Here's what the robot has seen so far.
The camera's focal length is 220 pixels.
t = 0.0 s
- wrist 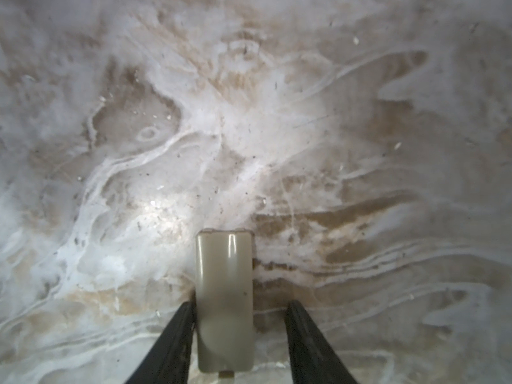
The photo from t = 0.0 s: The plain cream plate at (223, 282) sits 8.7 cm from the camera.
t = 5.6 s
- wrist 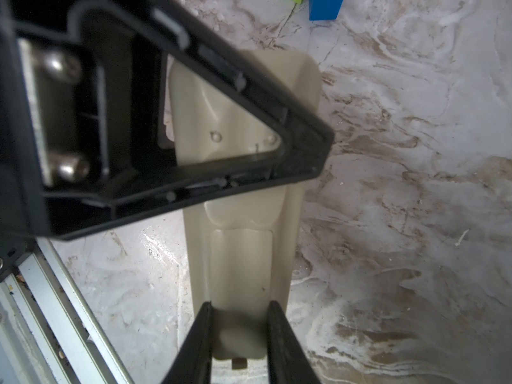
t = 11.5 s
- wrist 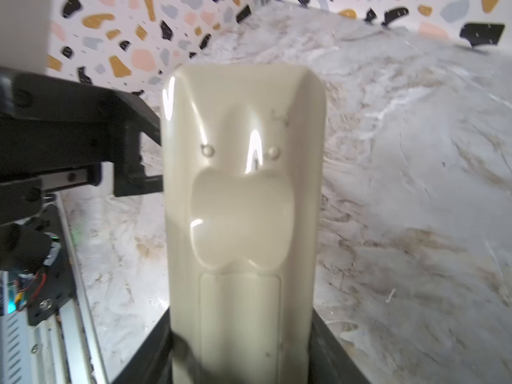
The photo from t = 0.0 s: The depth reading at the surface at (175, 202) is 8.8 cm.
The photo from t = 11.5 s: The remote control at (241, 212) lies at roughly 5.9 cm from the camera.
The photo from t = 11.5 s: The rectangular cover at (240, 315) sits 6.2 cm from the camera.
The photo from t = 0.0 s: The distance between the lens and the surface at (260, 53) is 8.1 cm.
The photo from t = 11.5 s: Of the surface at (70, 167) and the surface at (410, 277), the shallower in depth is the surface at (70, 167).
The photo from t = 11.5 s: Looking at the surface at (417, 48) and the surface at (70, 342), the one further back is the surface at (417, 48).
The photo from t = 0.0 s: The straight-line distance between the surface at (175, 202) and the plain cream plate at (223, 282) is 3.6 cm.
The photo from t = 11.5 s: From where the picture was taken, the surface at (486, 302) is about 23.0 cm away.
